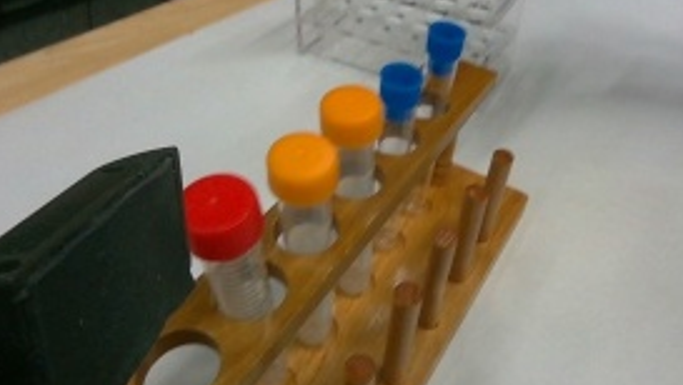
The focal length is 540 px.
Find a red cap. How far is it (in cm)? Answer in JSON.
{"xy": [223, 216], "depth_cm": 13.1}
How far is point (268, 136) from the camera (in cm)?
35.6
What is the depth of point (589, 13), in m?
0.524
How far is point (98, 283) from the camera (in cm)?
6.6
